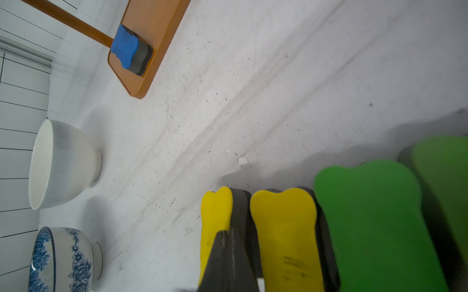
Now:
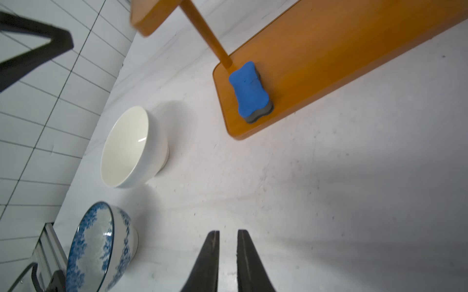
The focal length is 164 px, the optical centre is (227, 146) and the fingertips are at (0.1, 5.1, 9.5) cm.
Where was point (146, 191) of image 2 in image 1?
[95, 202]
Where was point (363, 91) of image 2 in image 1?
out of view
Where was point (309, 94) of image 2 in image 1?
[170, 18]
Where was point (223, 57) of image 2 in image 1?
[105, 40]
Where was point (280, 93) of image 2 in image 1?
[153, 34]
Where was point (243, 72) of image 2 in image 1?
[118, 36]
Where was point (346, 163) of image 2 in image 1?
[211, 48]
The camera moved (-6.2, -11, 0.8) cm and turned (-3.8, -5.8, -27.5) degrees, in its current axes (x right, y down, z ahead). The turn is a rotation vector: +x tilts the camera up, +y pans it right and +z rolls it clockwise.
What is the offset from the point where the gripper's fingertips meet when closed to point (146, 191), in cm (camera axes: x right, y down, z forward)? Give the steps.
Same point in image 1: (95, 202)
Lens distortion: small
With the camera's turn undone = (95, 202) rotated by (3.8, 5.8, 27.5) degrees = (113, 129)
Disparity in y = 129 - 191 = -62 px
Pixels from centre = 129 - 146 = -17 px
Depth = (focal length * move down - pixels from centre * move ahead) / disparity = (164 * (-11) - (-17) * 0.8) / (-62) = (-1804 - (-13.6)) / (-62) = -1790.4 / (-62) = 28.9 cm
Right of the camera ≈ -14.3 cm
Down from the camera ≈ 7.4 cm
Offset = (right, down, depth) - fingertips = (-14.3, 7.4, 28.9) - (0.1, 5.1, 9.5) = (-14.4, 2.3, 19.4) cm
Between the fingers? no
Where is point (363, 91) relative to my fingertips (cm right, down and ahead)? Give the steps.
Same point in image 1: out of view, so can't triangulate
Depth by eye ≈ 15.6 cm
Right of the camera ≈ 13.0 cm
Down from the camera ≈ -4.8 cm
Offset = (right, down, depth) - fingertips = (13.0, -4.8, 15.6) - (0.1, 5.1, 9.5) = (12.9, -9.9, 6.1) cm
Between the fingers? no
